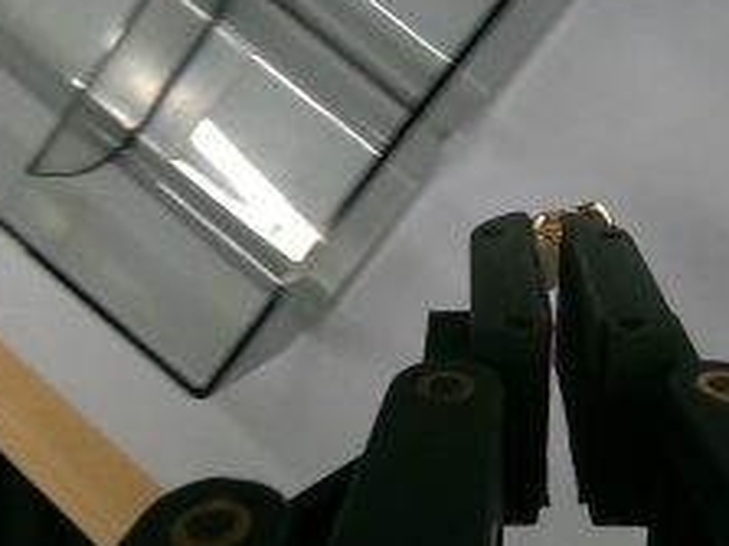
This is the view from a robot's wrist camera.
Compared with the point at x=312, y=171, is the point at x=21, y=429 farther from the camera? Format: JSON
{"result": true}
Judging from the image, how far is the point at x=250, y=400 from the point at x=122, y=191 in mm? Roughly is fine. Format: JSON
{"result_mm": 57}
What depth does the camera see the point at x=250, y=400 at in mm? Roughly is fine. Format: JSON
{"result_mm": 174}
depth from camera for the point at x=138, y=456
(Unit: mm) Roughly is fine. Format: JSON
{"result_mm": 184}
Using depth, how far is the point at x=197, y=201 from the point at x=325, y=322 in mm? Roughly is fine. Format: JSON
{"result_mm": 40}
